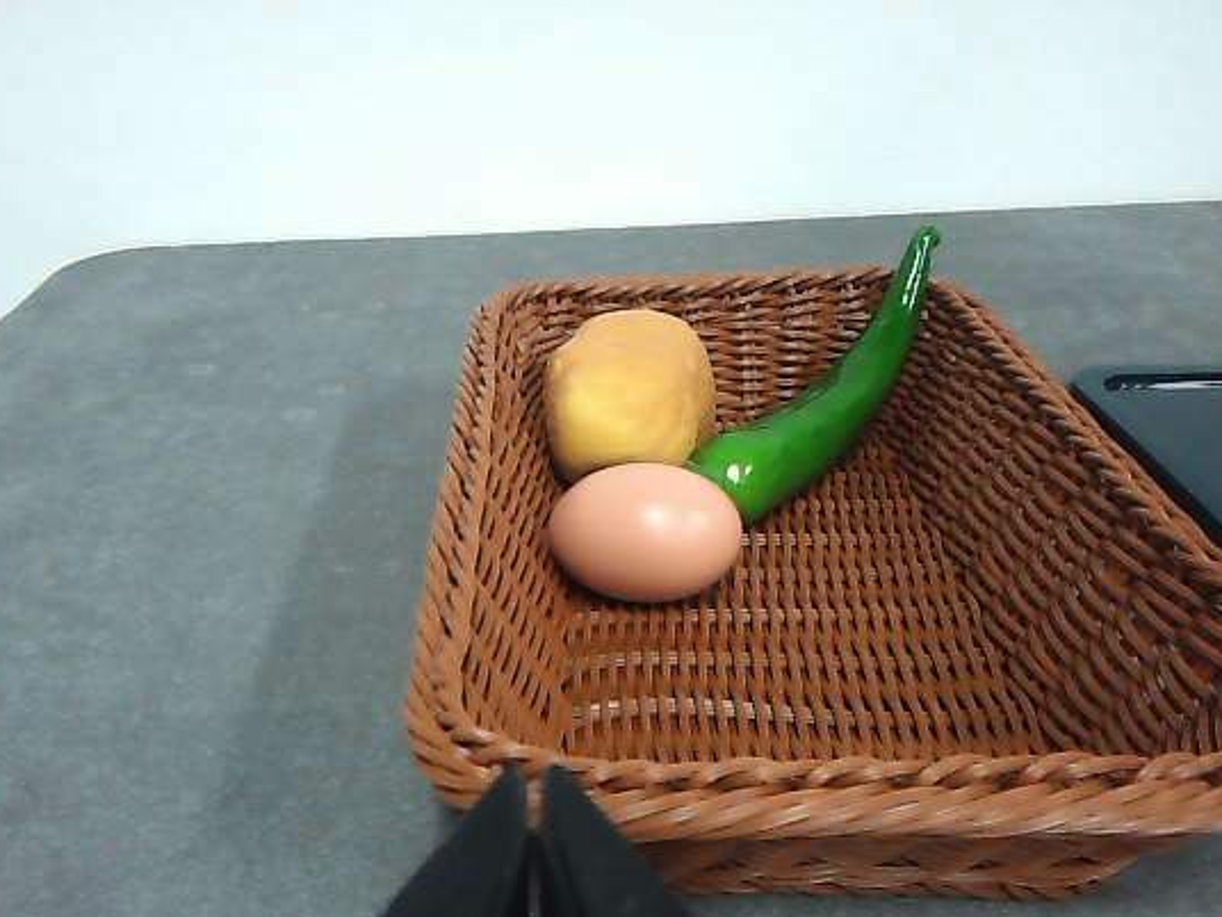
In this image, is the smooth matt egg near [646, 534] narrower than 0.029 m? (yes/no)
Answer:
no
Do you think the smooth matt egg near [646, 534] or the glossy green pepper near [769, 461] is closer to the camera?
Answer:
smooth matt egg
